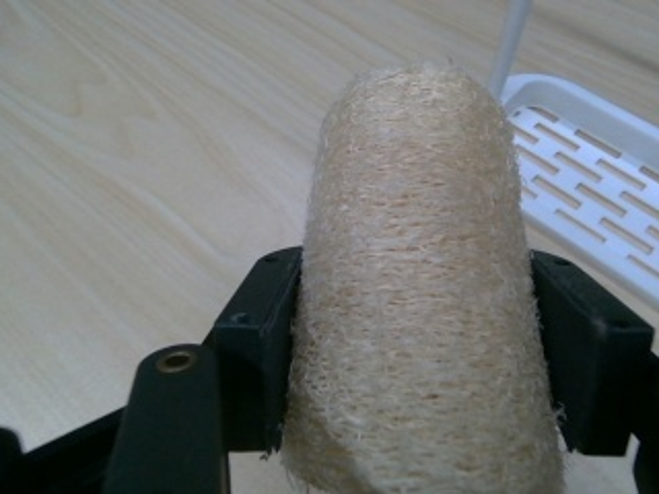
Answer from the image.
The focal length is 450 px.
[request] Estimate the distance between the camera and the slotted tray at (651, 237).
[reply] about 0.166 meters
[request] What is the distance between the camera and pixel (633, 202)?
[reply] about 0.175 meters
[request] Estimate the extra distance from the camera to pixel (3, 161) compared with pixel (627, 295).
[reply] about 0.054 meters
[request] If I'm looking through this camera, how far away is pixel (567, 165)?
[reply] about 0.186 meters
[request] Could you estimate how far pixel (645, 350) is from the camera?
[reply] about 0.059 meters
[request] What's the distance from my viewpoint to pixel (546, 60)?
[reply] about 0.225 meters
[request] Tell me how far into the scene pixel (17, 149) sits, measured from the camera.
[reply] about 0.214 meters
